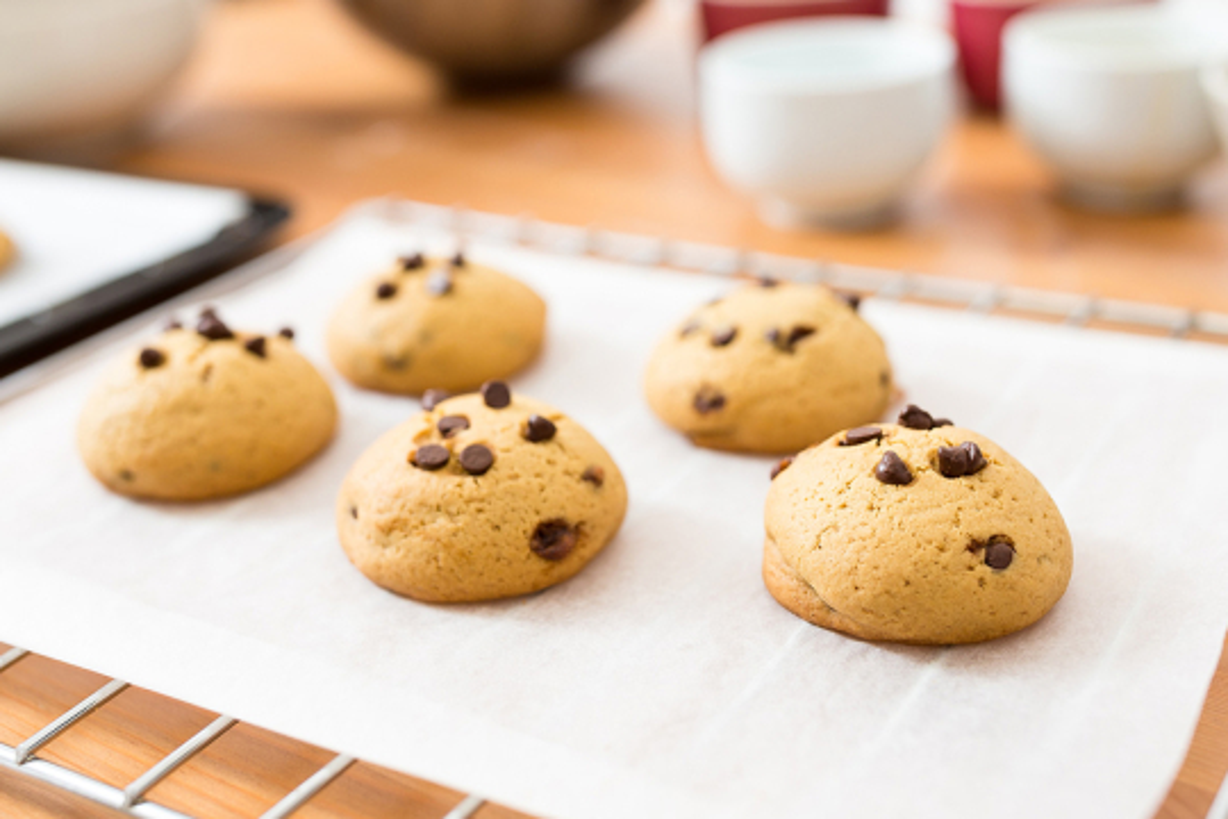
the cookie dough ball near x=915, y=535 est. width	7 cm.
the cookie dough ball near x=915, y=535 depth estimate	39 cm.
